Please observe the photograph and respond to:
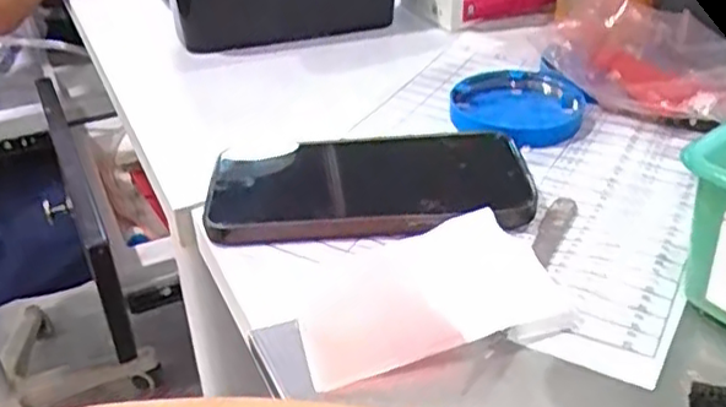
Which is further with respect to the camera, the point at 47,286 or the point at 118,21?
the point at 47,286

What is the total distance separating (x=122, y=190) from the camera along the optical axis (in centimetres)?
69.8

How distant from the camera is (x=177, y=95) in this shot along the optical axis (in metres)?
0.719

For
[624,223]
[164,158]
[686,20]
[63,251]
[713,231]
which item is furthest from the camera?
[63,251]

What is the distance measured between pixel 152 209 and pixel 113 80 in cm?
11.7

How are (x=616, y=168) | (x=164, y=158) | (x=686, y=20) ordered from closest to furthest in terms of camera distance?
(x=616, y=168) → (x=686, y=20) → (x=164, y=158)

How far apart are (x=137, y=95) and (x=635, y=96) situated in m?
0.459

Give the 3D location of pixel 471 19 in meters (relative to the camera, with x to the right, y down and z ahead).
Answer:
(0.085, -0.145, 0.591)

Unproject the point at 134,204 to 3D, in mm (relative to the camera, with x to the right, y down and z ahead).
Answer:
(-207, 1, 680)

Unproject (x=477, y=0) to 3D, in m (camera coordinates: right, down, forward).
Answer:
(0.089, -0.158, 0.584)

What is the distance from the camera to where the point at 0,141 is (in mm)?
794

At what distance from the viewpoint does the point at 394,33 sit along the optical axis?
59.9cm

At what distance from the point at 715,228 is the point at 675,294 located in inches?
1.69

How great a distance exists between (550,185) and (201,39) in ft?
1.042

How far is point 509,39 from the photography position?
555mm

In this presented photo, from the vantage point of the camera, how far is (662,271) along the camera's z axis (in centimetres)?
32.4

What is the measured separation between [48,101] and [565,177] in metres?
0.505

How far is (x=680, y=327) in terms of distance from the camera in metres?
0.295

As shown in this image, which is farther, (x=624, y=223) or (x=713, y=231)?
(x=624, y=223)

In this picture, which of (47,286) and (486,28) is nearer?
(486,28)

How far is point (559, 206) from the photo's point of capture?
1.233 ft

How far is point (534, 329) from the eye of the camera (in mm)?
290

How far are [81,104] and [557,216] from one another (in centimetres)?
58.4
